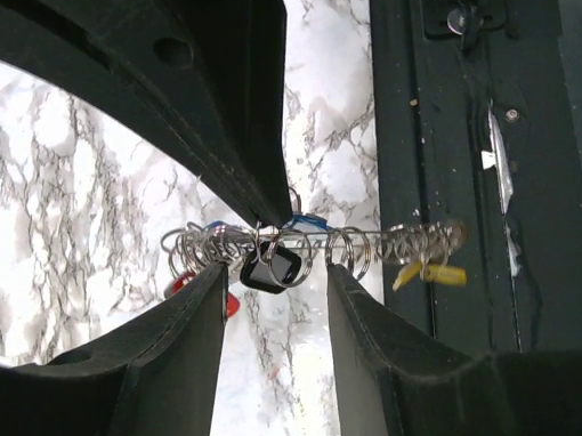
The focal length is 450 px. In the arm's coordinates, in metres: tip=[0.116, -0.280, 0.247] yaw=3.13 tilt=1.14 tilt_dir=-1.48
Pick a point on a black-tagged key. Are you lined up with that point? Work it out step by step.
Black-tagged key: pixel (255, 276)
Where the gripper would land if lowered straight down: (347, 310)
Error right in the image ≈ -0.016 m
Error up in the image ≈ 0.002 m
Image right, in the arm's axes = (cos(yaw), sin(yaw)) = (cos(3.13), sin(3.13)) = (-1.000, 0.012)
Image up, in the arm's axes = (-sin(yaw), cos(yaw)) = (-0.012, -1.000)
Move = error right × image right + error up × image up = -0.016 × (-1.000, 0.012) + 0.002 × (-0.012, -1.000) = (0.016, -0.002) m
Goal = tip + move = (0.116, -0.280) + (0.016, -0.002) = (0.132, -0.282) m
Distance to move = √(0.016² + (-0.002)²) = 0.016 m
Lined up (within 0.02 m)? 0.016 < 0.02, so yes
